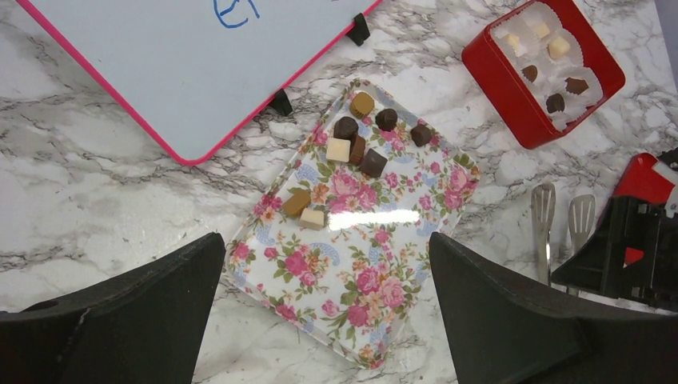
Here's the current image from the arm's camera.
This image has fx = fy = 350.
(1) Relative to my gripper, is the red box at pixel (486, 62) on the left or the right?
Solution: right
(2) Along the approach direction, how far is the chocolate at pixel (387, 116) past the fingertips? Report lengths in inches. Digits only.
Solution: 10.9
(3) Are the gripper fingertips closer than 7 inches to the flowered tray at pixel (337, 278)?
Solution: nope
(4) Is the red box at pixel (486, 62) still farther away than 7.3 inches along the line the tool tip is pointing?
Solution: yep
(5) Is the tool tip left of the chocolate at pixel (387, 116)?
Solution: yep
